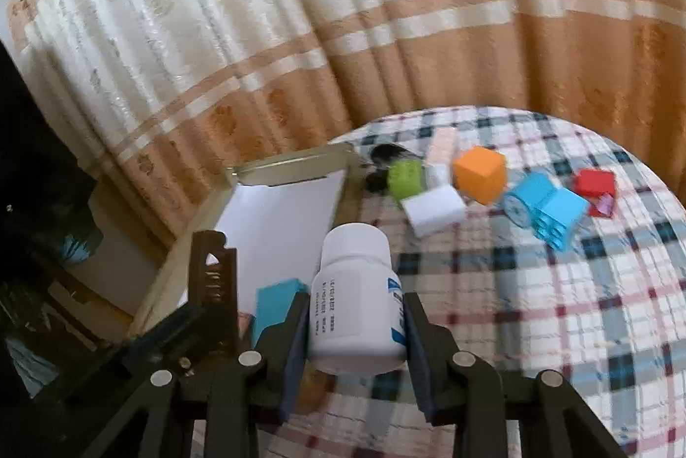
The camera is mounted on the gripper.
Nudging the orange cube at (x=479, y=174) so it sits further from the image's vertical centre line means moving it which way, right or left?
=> right
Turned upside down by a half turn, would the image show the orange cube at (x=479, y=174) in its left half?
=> yes
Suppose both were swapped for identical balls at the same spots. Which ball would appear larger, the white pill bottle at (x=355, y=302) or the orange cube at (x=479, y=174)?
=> the white pill bottle
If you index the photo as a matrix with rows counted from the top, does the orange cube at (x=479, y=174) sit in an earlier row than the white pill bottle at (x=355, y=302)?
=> yes
